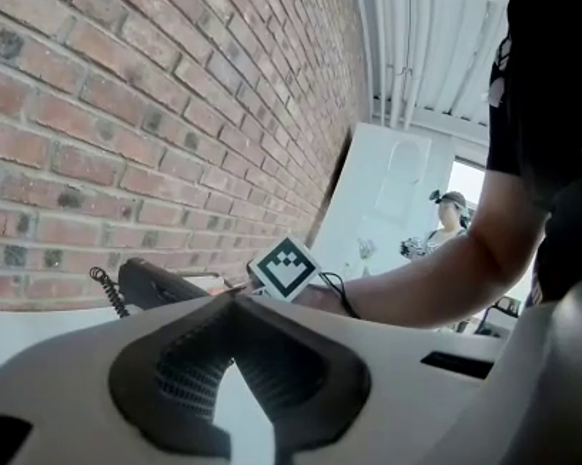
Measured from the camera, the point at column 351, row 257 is 63.2in away.
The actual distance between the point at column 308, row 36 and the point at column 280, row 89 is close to 11.7in.
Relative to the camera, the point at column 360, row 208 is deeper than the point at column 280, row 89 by 38.1in.
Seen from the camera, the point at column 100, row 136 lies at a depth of 8.9in.
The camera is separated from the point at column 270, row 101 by 23.4in.
